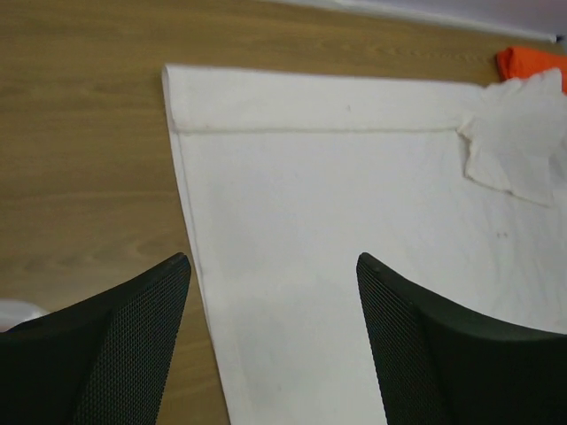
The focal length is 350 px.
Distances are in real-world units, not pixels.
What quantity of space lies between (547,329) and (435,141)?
300 mm

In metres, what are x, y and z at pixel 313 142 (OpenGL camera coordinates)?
(0.032, 0.088, -0.412)

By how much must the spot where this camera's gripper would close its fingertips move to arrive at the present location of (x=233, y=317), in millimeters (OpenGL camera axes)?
(-43, -76, -177)

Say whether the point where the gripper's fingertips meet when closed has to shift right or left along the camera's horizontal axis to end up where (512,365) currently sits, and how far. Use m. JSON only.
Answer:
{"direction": "right", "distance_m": 0.038}

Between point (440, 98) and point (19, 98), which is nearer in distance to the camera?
point (19, 98)

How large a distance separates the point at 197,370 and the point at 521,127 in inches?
23.73

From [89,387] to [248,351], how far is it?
263 millimetres

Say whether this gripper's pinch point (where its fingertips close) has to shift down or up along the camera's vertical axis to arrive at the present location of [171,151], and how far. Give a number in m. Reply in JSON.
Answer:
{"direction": "up", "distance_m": 0.084}

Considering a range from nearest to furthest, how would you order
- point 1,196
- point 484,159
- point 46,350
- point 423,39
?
point 46,350, point 1,196, point 484,159, point 423,39

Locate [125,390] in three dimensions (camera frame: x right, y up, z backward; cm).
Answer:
(-4.2, -4.6, -9.0)

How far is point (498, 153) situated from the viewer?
53.6cm

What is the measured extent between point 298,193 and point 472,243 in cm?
25.5

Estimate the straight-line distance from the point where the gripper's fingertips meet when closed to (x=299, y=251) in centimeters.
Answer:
22.0

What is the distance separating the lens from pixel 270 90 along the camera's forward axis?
0.413m

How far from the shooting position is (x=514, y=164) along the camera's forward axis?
0.540 metres

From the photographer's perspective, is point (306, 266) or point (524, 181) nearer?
point (306, 266)

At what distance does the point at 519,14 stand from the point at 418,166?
1.443ft

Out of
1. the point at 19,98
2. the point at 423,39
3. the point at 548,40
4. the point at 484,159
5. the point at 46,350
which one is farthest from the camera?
the point at 548,40

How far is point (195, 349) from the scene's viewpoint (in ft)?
1.009

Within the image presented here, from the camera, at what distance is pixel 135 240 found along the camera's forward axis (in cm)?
31.5

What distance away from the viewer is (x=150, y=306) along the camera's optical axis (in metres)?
0.106

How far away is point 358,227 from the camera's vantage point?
40.2 centimetres

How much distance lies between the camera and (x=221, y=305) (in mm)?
325

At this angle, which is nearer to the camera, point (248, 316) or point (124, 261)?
point (124, 261)

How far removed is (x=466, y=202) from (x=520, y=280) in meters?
0.132

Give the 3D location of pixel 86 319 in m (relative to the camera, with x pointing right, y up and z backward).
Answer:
(-0.046, -0.024, -0.079)

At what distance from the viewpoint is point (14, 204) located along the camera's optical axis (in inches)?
11.38
